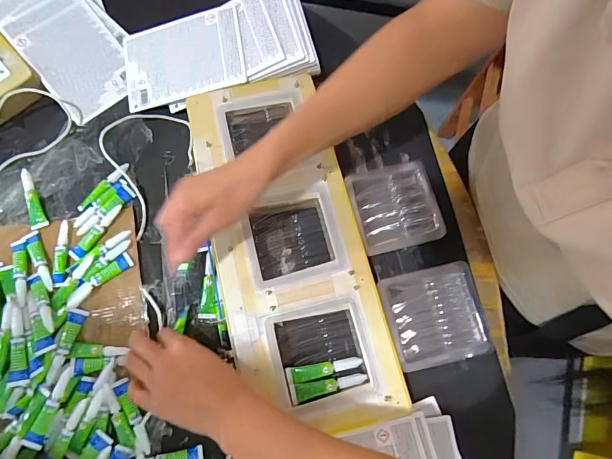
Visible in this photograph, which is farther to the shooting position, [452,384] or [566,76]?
[452,384]

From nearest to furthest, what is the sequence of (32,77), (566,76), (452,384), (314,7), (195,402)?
(566,76)
(195,402)
(452,384)
(32,77)
(314,7)

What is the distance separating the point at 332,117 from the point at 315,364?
25.6 cm

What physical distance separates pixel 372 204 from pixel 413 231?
0.196ft

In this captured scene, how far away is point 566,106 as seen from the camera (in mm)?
256

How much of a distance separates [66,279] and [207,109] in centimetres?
26.7

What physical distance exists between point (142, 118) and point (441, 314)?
0.452 meters

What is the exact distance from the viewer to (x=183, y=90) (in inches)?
20.52

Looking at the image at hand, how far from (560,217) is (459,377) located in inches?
10.08

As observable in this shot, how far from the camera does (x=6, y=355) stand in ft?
1.346

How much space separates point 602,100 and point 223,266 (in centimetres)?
36.0

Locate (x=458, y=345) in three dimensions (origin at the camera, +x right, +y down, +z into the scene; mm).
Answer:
(170, 130, 451)

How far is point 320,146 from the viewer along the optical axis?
391mm

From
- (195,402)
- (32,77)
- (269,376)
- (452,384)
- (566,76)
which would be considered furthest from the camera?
(32,77)

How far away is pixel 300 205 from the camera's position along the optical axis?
0.478 meters

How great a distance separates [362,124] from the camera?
0.401m

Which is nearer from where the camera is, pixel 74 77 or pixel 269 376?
pixel 269 376

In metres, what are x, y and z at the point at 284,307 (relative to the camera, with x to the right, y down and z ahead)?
(-0.024, 0.086, 0.435)

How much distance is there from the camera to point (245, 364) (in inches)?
16.31

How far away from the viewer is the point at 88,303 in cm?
44.6

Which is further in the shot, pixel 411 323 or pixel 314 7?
pixel 314 7

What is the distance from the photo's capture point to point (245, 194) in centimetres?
36.2

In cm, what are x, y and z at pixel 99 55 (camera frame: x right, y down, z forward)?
(-28.7, -24.1, 53.5)
